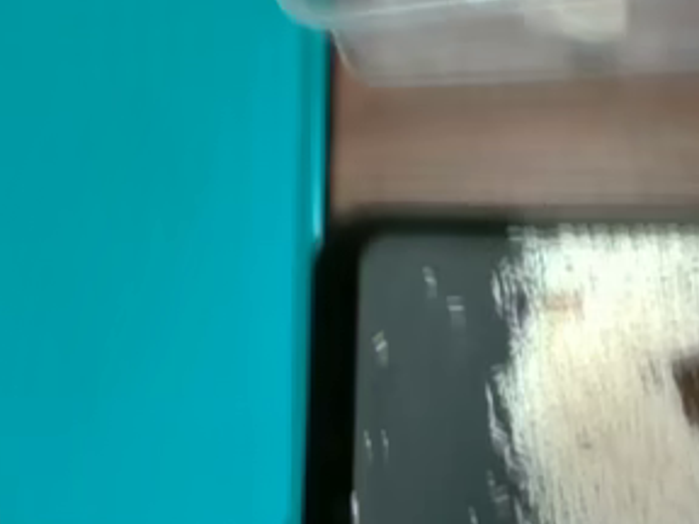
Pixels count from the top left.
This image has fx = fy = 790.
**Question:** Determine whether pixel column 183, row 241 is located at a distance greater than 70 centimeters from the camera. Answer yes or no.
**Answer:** no

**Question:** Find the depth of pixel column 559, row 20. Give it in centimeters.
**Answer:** Pixel column 559, row 20 sits about 29.9 centimeters away.

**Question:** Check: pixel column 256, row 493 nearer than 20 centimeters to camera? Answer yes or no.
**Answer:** no

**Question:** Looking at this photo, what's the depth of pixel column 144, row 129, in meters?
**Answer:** 0.385 meters from the camera.

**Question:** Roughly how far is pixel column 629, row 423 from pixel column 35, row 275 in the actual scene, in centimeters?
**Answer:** That's roughly 28.6 centimeters.

